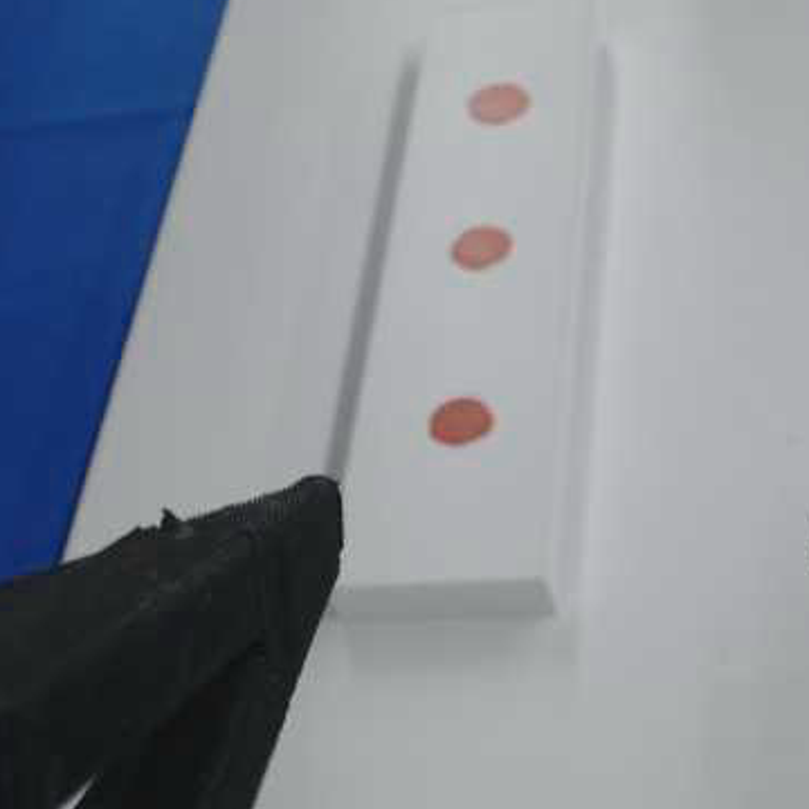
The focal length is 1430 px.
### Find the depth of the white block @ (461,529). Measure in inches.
Approximately 14.1 inches.

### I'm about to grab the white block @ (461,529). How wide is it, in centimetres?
Approximately 6.2 centimetres.

